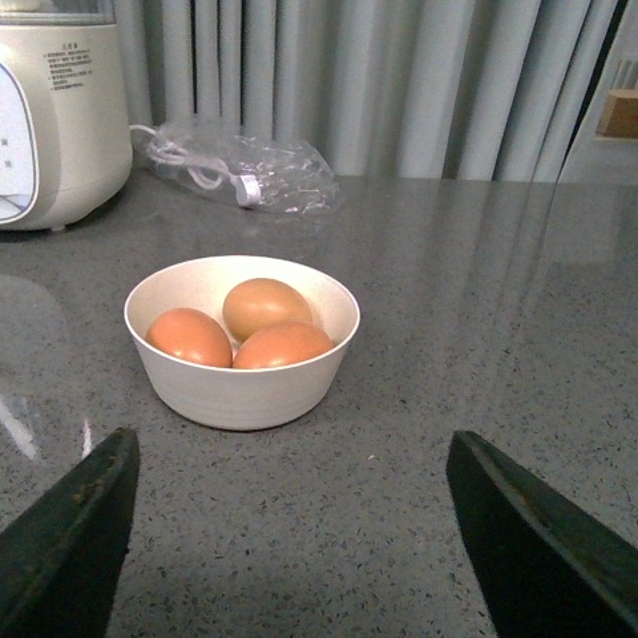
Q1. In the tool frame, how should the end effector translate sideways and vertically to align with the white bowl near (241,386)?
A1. 0.9cm to the left; 6.7cm down.

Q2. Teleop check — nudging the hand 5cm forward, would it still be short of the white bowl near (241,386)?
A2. Yep.

